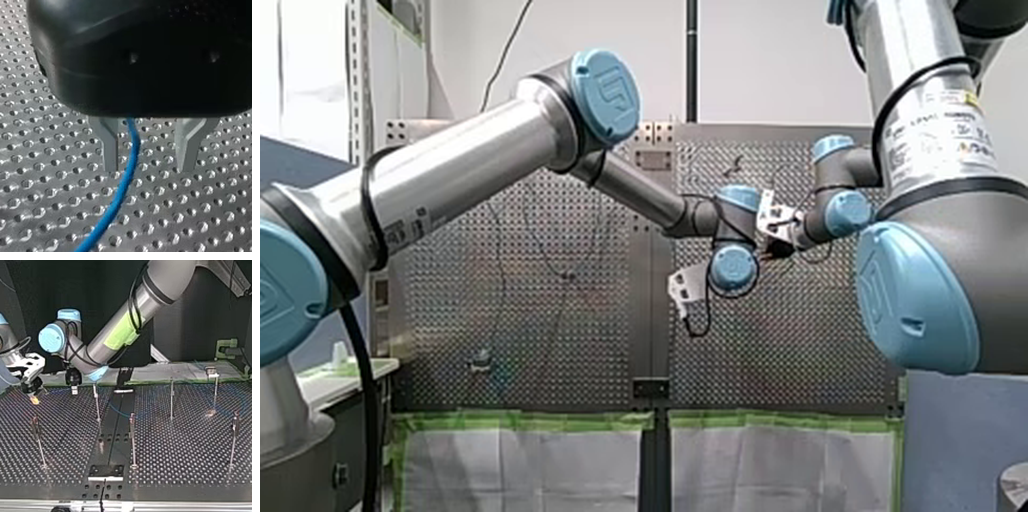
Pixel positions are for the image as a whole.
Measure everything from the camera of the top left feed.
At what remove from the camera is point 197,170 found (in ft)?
1.090

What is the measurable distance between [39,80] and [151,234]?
8.17 inches

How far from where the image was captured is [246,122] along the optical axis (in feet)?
1.318

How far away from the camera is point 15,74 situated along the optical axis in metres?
0.384

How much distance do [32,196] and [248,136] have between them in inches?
9.12

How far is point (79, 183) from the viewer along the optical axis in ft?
0.970

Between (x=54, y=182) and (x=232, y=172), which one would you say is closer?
(x=54, y=182)

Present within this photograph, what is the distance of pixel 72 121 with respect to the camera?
34.8 centimetres

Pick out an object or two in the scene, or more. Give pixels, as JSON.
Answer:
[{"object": "blue cable", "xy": [119, 195]}]

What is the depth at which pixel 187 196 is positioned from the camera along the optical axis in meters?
0.306

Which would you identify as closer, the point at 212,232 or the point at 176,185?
the point at 212,232

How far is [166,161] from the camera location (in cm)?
33.8

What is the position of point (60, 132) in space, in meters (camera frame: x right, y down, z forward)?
(-0.060, 0.007, 0.333)

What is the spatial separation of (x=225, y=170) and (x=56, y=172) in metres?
0.156

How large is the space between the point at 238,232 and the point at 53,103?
20.8 cm

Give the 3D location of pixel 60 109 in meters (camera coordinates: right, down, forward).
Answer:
(-0.065, -0.016, 0.357)

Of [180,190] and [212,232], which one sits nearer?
[212,232]

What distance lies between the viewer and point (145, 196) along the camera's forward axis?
300 millimetres
